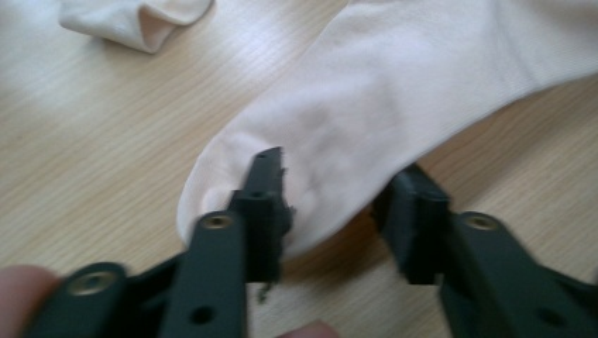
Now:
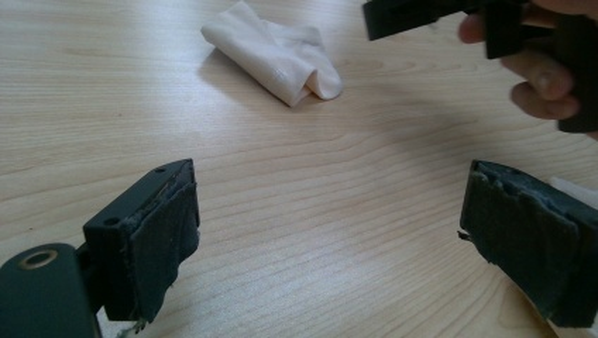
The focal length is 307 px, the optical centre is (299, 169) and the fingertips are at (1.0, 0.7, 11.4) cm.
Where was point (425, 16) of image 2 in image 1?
out of view
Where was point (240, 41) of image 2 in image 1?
[84, 17]
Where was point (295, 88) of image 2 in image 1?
[136, 35]
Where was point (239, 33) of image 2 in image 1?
[83, 9]
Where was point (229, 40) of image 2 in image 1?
[77, 21]
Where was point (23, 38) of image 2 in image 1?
out of view
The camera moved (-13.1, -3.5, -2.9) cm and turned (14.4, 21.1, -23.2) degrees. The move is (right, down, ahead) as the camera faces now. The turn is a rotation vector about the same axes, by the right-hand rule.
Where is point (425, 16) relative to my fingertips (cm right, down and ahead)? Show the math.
Match in image 1: out of view, so can't triangulate
Estimated depth ~ 18.6 cm
Right of the camera = (x - centre x) * depth / focal length = (425 - 299) * 18.6 / 307 = 7.6 cm
Down from the camera = (y - centre y) * depth / focal length = (16 - 169) * 18.6 / 307 = -9.3 cm
From the fingertips = (right, down, depth) - fingertips = (7.6, -9.3, 18.6) - (1.0, 0.7, 11.4) = (6.6, -10.0, 7.2) cm
Would the fingertips close on that exact spot? no
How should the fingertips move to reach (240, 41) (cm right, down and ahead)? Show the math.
Match in image 1: (84, 17)
Lens distortion: small
Corrected for the turn = (84, 17) rotated by (-14.4, -21.1, 23.2) degrees = (-1, -39)
Disparity in x = -1 - 240 = -241 px
Pixels from centre = -1 - 299 = -300 px
Depth = (focal length * move right - pixels from centre * move ahead) / disparity = (307 * (-13.1) - (-300) * (-2.9)) / (-241) = (-4021.7 - 870) / (-241) = -4891.7 / (-241) = 20.3 cm
Right of the camera = (x - centre x) * depth / focal length = (240 - 299) * 20.3 / 307 = -3.9 cm
Down from the camera = (y - centre y) * depth / focal length = (41 - 169) * 20.3 / 307 = -8.5 cm
From the fingertips = (right, down, depth) - fingertips = (-3.9, -8.5, 20.3) - (1.0, 0.7, 11.4) = (-4.9, -9.2, 8.9) cm
Would the fingertips close on that exact spot? no
